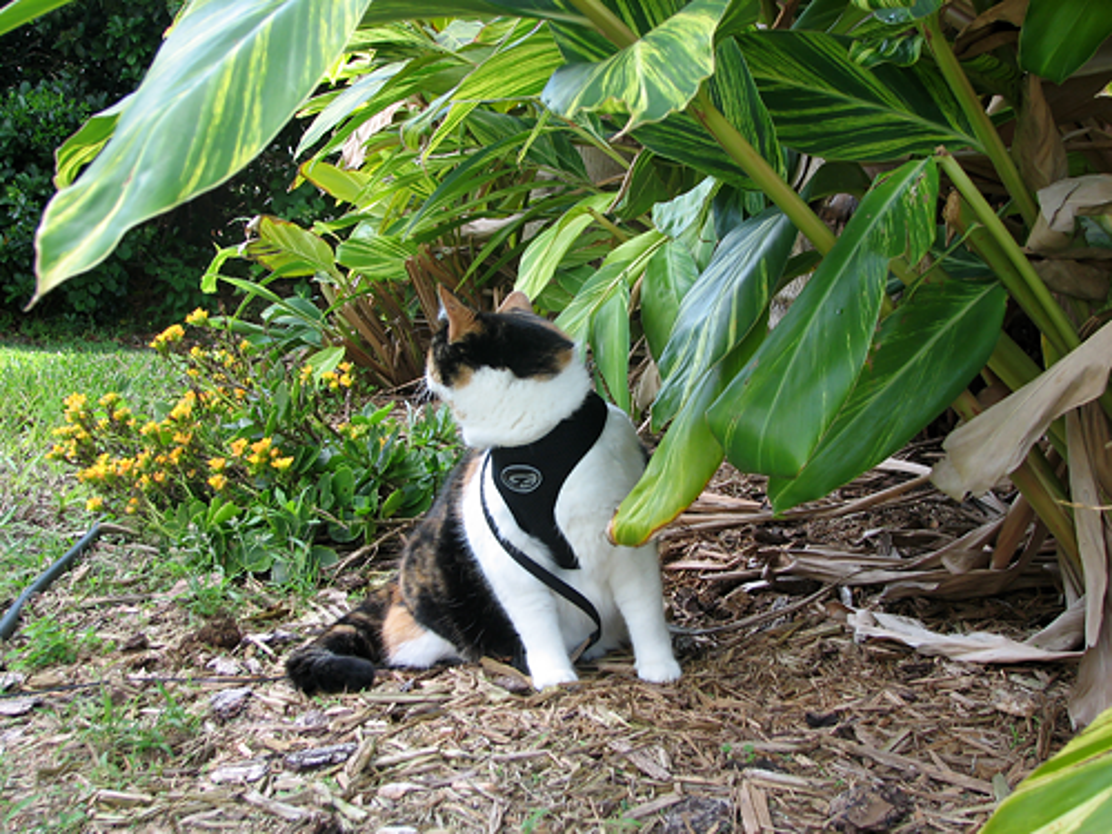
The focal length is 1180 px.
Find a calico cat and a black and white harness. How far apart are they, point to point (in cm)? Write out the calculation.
Calico cat: pixel (510, 521), depth ≈ 116.8 cm
Black and white harness: pixel (541, 492), depth ≈ 113.9 cm
Difference across the image ≈ 4.4 cm
Depth difference = 116.8 - 113.9 = 2.9 cm
Distance = √(difference across the image² + depth difference²) = √(4.4² + 2.9²) = 5.3 cm
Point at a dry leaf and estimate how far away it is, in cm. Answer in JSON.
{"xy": [950, 641], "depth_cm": 105.8}
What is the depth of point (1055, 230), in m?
0.89
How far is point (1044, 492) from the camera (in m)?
0.98
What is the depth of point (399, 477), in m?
1.69
